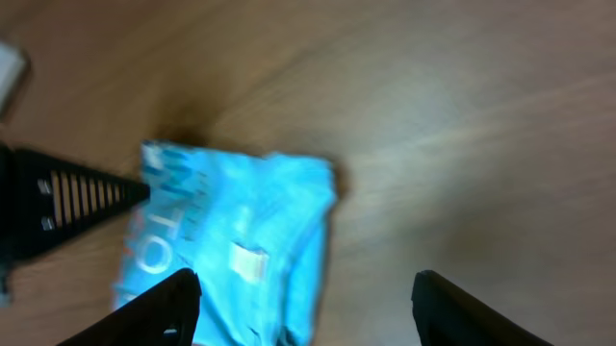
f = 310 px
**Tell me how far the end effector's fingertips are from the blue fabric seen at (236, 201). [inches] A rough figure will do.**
That's about 9 inches.

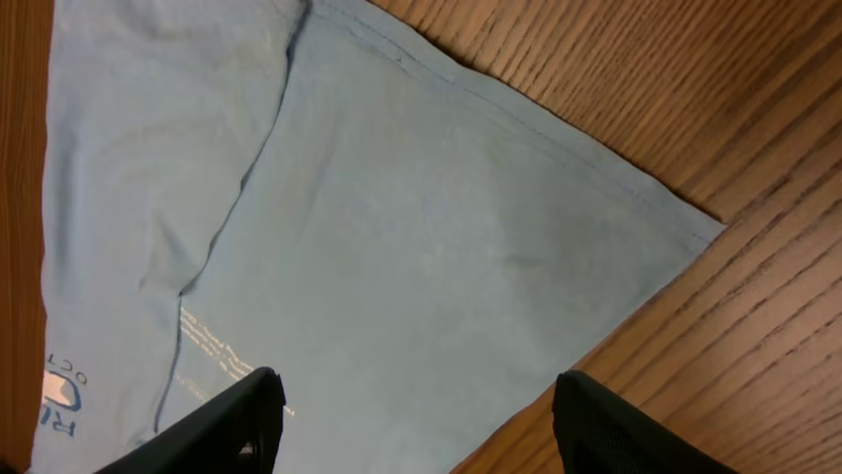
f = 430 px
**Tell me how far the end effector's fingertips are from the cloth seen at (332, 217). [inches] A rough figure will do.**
That's about 6 inches.

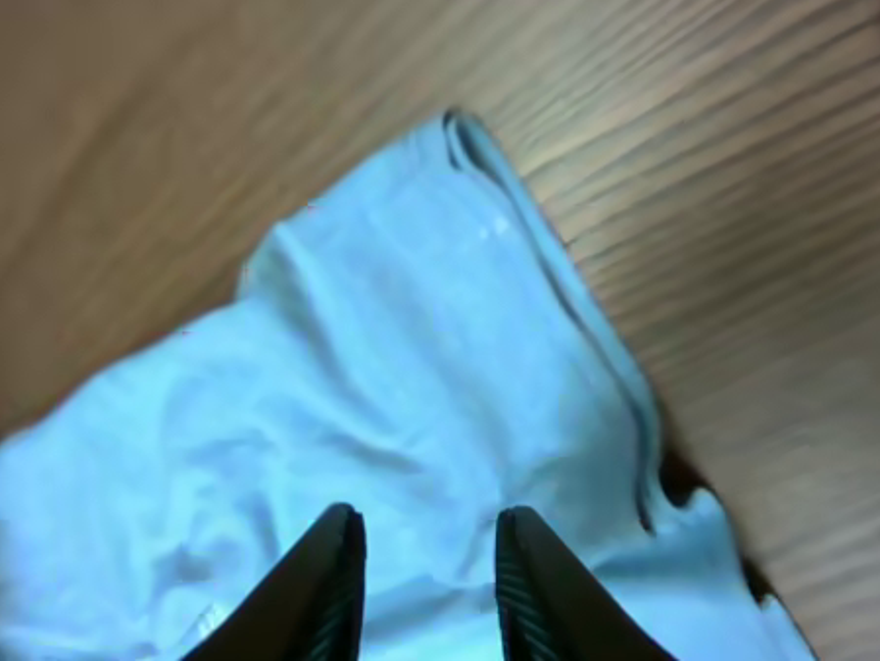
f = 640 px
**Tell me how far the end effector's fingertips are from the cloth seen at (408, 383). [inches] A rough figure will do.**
That's about 6 inches.

